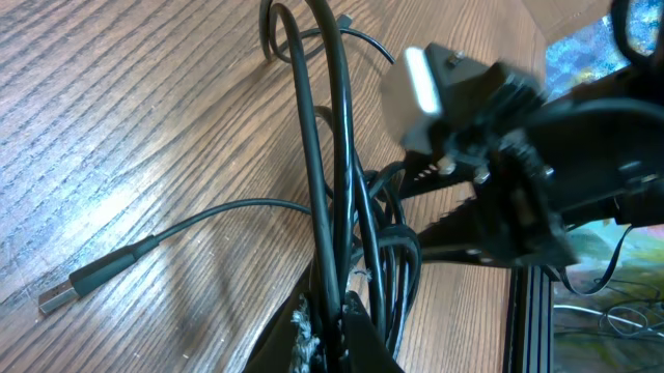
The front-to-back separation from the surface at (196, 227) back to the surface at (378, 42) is 15.5 centimeters.
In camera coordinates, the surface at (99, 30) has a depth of 18.9 centimeters.
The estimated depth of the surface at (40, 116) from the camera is 16.2 centimeters.
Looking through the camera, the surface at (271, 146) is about 23.9 centimeters away.
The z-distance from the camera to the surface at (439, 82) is 13.4 centimeters.
